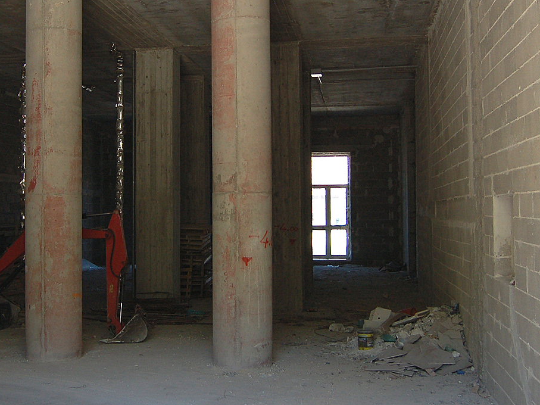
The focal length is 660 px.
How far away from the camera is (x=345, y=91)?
17.5m

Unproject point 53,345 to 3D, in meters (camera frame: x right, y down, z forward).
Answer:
(-2.52, 1.67, 7.55)

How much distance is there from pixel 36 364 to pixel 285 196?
6.11 metres

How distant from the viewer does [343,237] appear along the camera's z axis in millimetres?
22125

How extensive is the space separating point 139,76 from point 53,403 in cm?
770

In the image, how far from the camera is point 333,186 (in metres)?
22.1

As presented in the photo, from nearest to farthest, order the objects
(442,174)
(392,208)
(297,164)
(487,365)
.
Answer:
(487,365), (442,174), (297,164), (392,208)

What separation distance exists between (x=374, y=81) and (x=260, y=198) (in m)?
9.64

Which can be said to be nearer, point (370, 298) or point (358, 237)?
point (370, 298)

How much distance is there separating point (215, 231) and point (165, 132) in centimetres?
531

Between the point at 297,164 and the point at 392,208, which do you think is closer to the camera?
the point at 297,164

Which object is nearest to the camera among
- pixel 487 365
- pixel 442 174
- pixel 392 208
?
pixel 487 365

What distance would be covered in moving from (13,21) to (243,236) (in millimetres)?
5811

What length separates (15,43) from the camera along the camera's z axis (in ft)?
38.1

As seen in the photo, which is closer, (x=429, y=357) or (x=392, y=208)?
(x=429, y=357)

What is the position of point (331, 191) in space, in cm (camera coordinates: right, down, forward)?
(199, -38, 2213)

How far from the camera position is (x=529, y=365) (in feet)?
17.7

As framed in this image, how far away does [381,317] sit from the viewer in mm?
9379

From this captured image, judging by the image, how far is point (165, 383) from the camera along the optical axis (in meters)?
6.78

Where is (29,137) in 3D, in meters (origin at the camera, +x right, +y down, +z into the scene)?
(-2.88, -0.77, 7.62)

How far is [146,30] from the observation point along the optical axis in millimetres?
11031

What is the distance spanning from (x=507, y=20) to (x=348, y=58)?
27.0ft

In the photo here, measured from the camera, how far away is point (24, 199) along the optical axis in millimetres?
7828
